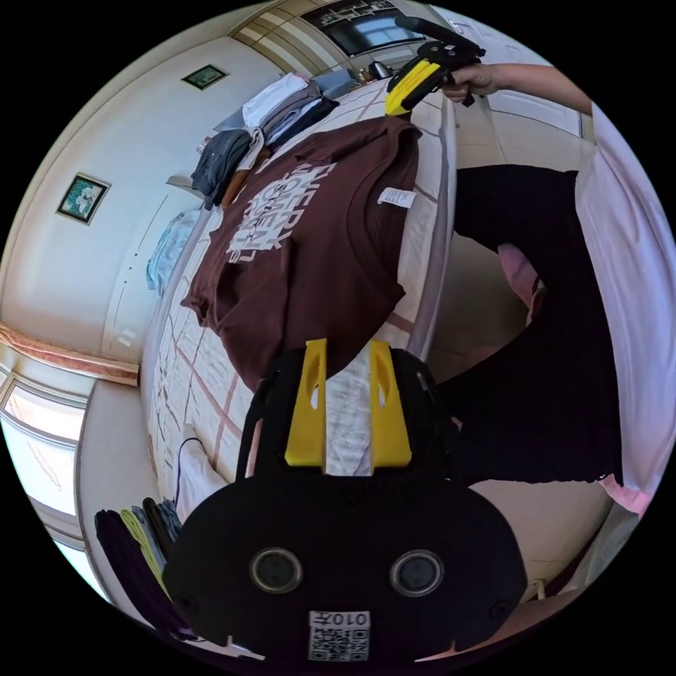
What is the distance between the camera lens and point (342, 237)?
0.217 m

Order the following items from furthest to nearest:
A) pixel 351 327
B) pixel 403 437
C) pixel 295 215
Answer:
pixel 295 215 > pixel 351 327 > pixel 403 437

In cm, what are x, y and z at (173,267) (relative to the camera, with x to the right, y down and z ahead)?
(-146.0, -66.6, 127.0)

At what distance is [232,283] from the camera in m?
0.311

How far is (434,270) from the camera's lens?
0.816ft

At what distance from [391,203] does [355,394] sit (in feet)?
0.791

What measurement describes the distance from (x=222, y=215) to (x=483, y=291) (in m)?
1.143

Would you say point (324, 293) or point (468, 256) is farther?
point (468, 256)

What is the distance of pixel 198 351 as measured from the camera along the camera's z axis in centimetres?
38.1

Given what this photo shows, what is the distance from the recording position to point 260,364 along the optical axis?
22.2 cm

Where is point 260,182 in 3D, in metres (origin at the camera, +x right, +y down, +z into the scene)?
(-0.238, -0.480, 0.437)

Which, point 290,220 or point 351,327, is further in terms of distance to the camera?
point 290,220

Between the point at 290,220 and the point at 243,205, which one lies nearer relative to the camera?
the point at 290,220

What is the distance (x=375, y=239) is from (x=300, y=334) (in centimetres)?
14.1

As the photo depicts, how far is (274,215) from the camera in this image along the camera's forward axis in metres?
0.307

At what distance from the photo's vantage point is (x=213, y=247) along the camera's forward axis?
51.6cm

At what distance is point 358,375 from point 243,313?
7.16 inches

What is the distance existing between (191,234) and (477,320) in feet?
6.630

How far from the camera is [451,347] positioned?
2.291ft

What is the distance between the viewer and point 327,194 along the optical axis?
9.63 inches

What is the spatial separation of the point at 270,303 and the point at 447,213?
322 mm

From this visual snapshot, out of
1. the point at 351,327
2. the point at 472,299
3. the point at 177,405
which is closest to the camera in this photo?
the point at 351,327

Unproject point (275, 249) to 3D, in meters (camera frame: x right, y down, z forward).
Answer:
(-0.100, -0.144, 0.271)
